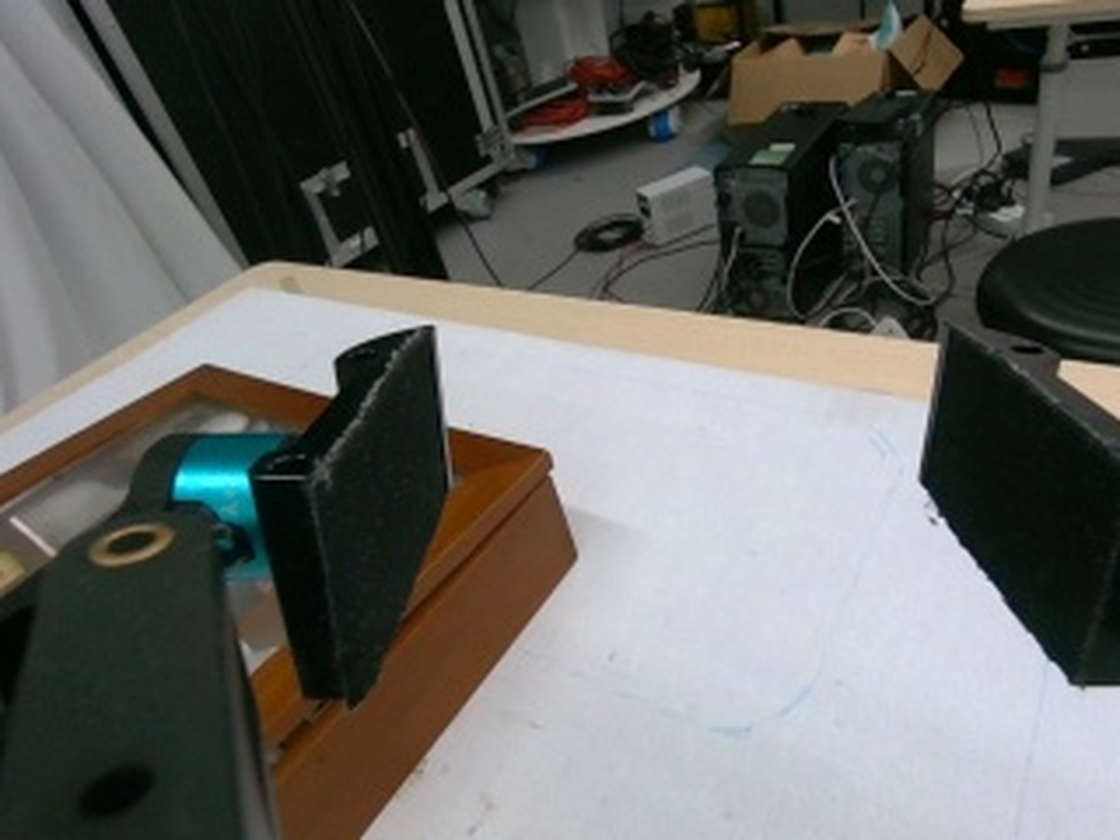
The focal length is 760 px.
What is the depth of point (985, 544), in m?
0.101
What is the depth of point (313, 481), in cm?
7.8
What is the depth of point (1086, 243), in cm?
88.8
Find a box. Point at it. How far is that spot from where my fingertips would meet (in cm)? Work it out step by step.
Where the fingertips would meet: pixel (686, 463), depth ~ 11.2 cm
Box: pixel (813, 61), depth ~ 228.5 cm
Forward = object depth - fingertip depth = 228.5 - 11.2 = 217.3 cm
Right of the fingertips ~ 55.6 cm
Down from the fingertips ~ -108.4 cm
Distance = sqrt(forward**2 + right**2 + down**2) = sqrt(217.3**2 + 55.6**2 + (-108.4)**2) = 249.1 cm
